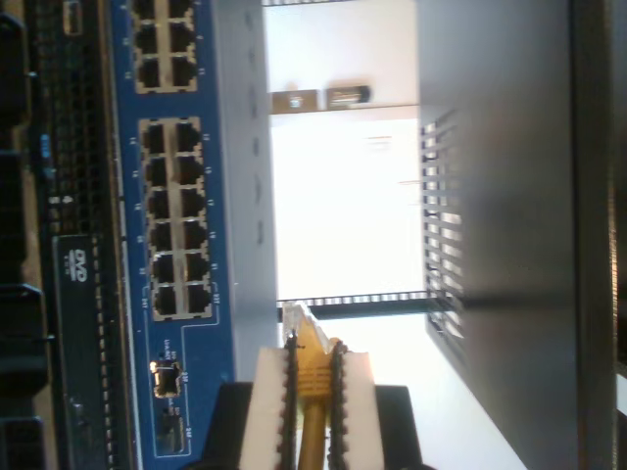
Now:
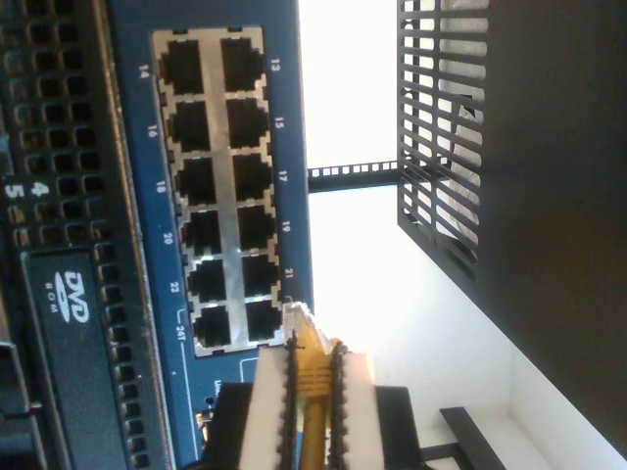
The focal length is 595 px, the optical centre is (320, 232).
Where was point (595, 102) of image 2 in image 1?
[503, 193]
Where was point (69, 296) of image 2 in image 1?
[76, 264]
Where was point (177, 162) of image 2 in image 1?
[148, 192]
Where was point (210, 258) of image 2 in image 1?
[165, 253]
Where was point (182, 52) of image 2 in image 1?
[154, 131]
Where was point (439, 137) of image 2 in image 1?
[442, 247]
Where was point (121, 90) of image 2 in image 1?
[120, 151]
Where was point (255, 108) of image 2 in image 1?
[193, 161]
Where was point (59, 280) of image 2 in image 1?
[71, 254]
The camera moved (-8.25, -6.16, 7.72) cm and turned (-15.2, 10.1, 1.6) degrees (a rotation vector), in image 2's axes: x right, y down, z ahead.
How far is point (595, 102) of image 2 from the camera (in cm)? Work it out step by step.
Same point in image 1: (503, 193)
Lens distortion: small
With the camera's turn undone = (503, 193) rotated by (15.2, -10.1, -1.6) degrees = (396, 28)
Shift in x = 396 − 595 = -199 px
Pixels from centre = 396 − 320 = 76 px
Depth = (focal length × move right − pixels from centre × move ahead) / shift = (595 × (-8.25) − 76 × 7.72) / (-199) = (-4908.75 − 586.72) / (-199) = -5495.47 / (-199) = 27.6 cm
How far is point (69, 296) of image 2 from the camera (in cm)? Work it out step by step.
Same point in image 1: (76, 264)
Lens distortion: small
With the camera's turn undone = (76, 264) rotated by (15.2, -10.1, -1.6) degrees = (-66, 108)
Shift in y = 108 − 296 = -188 px
Pixels from centre = 108 − 232 = -124 px
Depth = (focal length × move down − pixels from centre × move ahead) / shift = (595 × (-6.16) − (-124) × 7.72) / (-188) = (-3665.2 − (-957.28)) / (-188) = -2707.92 / (-188) = 14.4 cm
